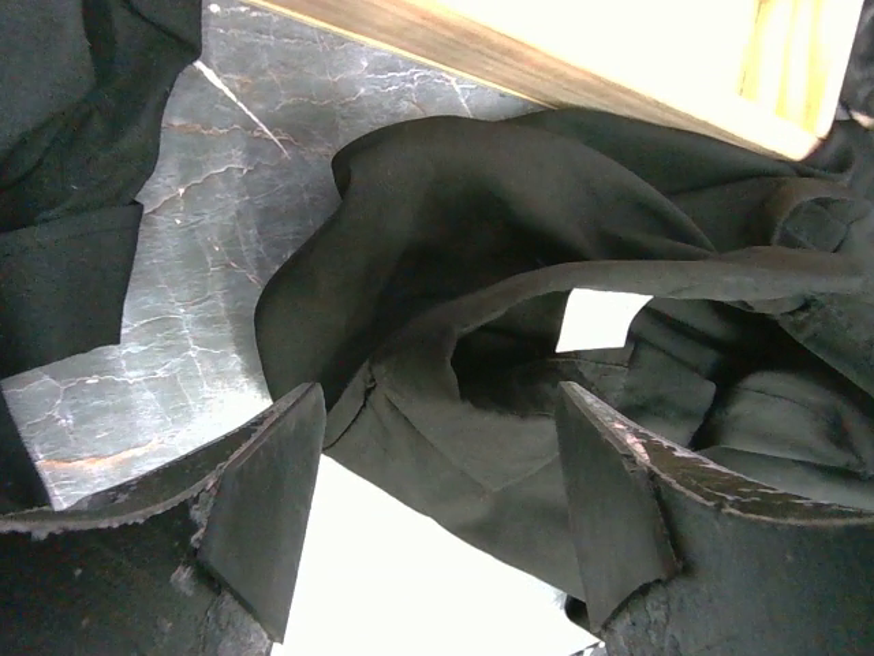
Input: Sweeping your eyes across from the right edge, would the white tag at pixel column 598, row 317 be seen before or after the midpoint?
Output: Before.
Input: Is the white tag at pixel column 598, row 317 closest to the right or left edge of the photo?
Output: Right.
